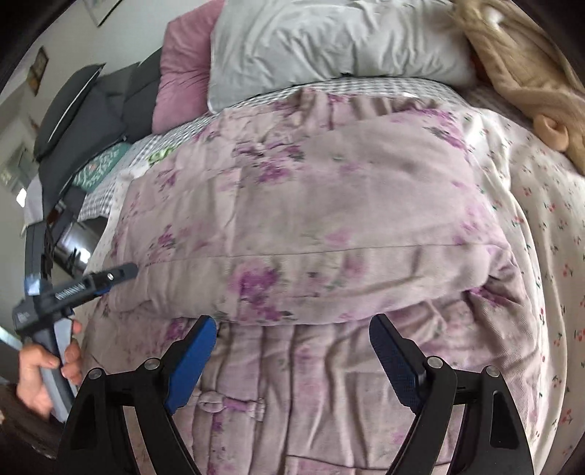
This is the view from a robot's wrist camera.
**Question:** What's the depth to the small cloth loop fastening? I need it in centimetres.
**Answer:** 15

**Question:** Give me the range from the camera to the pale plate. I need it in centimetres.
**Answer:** not in the image

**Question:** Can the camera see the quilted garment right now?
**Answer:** yes

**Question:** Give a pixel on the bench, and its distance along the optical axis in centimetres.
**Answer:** not found

